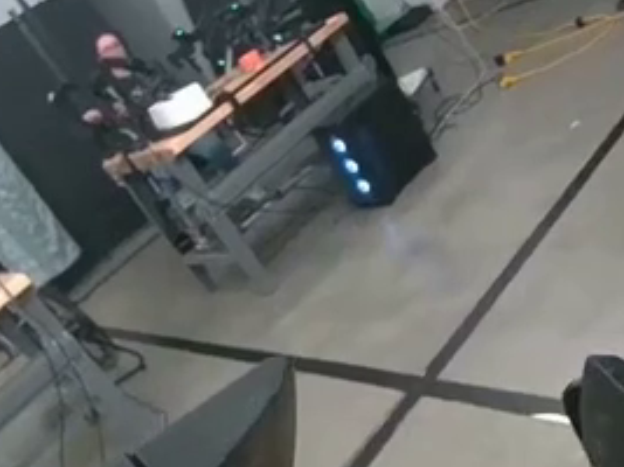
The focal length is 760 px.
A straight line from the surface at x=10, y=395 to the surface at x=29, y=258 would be 2.45 m long.
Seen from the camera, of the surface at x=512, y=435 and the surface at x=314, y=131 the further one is the surface at x=314, y=131.
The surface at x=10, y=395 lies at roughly 2.86 m from the camera.
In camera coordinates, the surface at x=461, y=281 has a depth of 2.86 m.
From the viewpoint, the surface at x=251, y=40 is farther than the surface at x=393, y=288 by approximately 0.73 m.
